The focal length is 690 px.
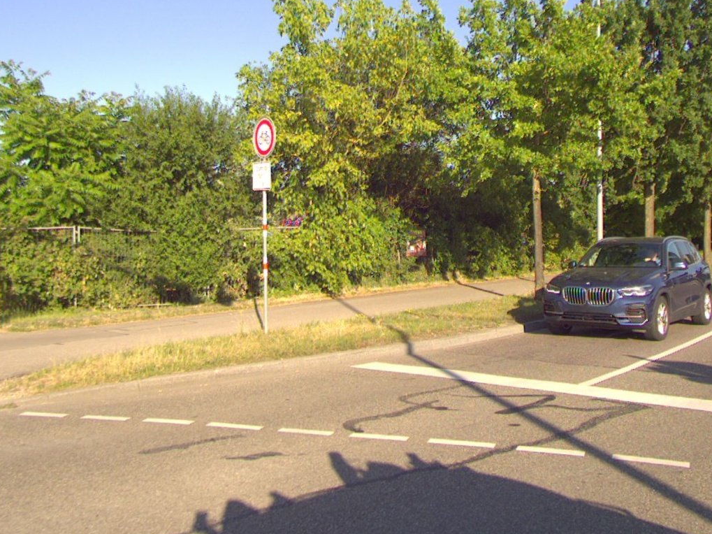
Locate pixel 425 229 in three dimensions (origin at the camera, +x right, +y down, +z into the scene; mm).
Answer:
(2301, -1198, 23271)

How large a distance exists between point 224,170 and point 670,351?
467 inches

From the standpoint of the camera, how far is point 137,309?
14.2m

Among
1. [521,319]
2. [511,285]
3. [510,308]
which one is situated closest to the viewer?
[521,319]

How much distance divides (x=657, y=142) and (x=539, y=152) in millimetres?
9291

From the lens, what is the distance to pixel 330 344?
400 inches

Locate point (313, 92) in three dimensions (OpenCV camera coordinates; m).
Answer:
(-1.02, -3.97, 16.23)

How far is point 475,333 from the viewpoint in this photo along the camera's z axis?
12.2m

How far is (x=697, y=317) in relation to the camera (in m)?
14.7

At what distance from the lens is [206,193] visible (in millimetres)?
16456

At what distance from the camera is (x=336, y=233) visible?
59.9 ft

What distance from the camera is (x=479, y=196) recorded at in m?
25.6

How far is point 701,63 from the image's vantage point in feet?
75.5

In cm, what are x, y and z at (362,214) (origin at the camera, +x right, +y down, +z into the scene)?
(17, -146, 2032)

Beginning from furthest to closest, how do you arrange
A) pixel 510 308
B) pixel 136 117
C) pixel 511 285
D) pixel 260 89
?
pixel 511 285, pixel 260 89, pixel 136 117, pixel 510 308

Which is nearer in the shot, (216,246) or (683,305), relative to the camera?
(683,305)

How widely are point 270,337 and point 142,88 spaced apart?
843cm

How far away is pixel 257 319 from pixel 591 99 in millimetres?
8582

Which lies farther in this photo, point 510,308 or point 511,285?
point 511,285

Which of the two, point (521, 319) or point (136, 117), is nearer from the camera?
point (521, 319)

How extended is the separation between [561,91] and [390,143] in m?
4.37

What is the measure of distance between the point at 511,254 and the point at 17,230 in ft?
60.5

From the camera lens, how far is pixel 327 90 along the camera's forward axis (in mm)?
15564
